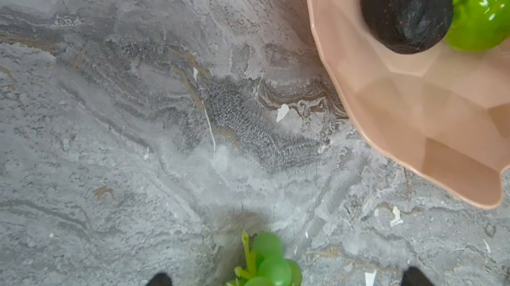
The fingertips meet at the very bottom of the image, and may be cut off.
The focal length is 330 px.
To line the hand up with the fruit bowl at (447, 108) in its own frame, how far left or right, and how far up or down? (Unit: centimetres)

right: 12.5 cm, then down: 3.5 cm

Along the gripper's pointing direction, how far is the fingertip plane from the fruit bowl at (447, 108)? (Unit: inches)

6.5 in

